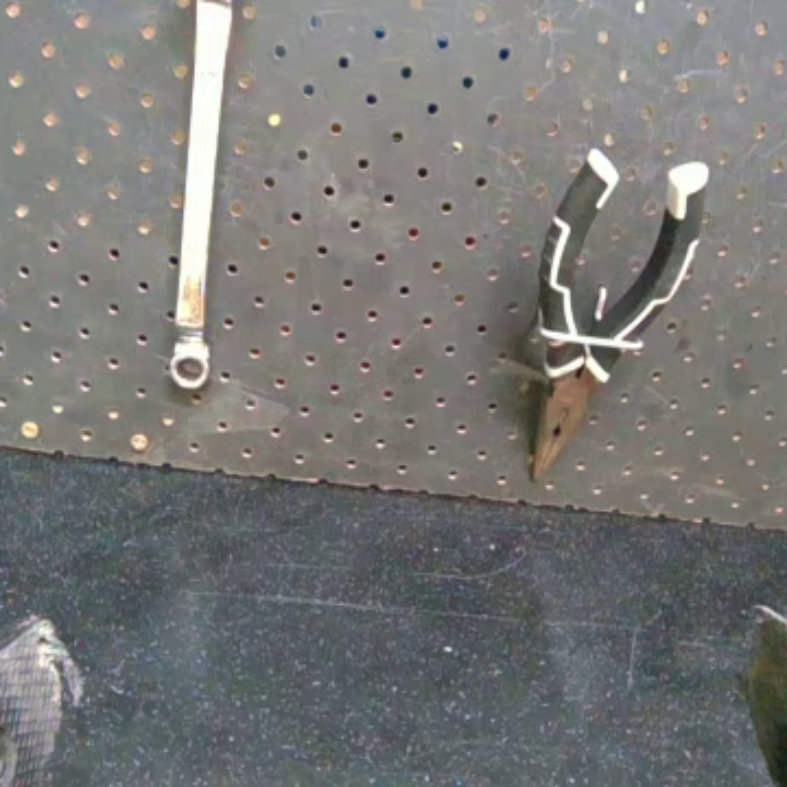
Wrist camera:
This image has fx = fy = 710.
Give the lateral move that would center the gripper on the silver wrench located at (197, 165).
left: 0.098 m
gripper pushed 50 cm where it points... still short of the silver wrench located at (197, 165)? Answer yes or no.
no
